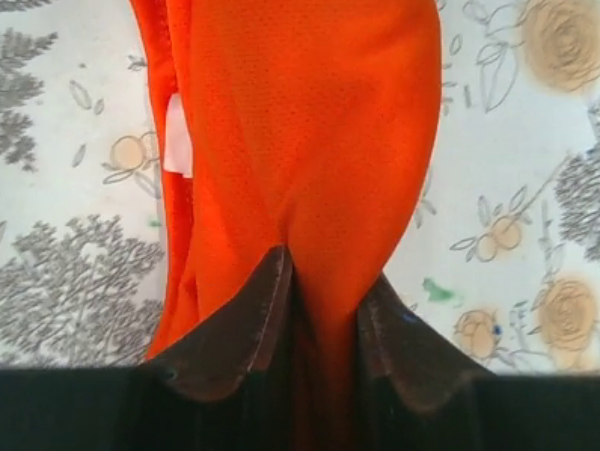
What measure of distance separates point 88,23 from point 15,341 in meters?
0.097

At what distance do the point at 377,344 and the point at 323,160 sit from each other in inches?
1.87

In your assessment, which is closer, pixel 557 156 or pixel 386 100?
pixel 386 100

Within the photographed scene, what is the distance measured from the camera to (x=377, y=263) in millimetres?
118

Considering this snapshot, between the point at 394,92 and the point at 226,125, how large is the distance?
4.2 cm

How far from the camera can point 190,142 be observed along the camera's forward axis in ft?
0.564

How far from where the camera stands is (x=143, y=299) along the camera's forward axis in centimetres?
18.7

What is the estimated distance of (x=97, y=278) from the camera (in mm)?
183

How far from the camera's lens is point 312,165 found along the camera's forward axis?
0.408 feet

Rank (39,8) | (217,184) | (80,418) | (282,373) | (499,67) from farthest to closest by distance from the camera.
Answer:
1. (499,67)
2. (39,8)
3. (217,184)
4. (282,373)
5. (80,418)

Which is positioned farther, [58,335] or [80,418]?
[58,335]

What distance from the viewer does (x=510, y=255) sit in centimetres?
21.7

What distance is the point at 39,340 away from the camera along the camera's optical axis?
181mm

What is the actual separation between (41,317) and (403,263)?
0.117 meters

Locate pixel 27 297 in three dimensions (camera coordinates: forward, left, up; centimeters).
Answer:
(17.9, 8.0, -2.1)

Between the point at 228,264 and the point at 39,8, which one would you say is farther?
the point at 39,8

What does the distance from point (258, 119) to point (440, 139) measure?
9.6cm

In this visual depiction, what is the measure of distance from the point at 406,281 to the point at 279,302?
0.108m

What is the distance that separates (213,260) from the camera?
0.153 metres

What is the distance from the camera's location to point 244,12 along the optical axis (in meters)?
0.130

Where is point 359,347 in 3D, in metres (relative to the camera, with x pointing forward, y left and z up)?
(0.093, -0.009, -0.019)

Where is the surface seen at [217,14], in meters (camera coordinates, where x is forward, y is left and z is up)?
(0.136, 0.019, 0.049)

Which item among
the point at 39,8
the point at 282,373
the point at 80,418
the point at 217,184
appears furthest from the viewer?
the point at 39,8
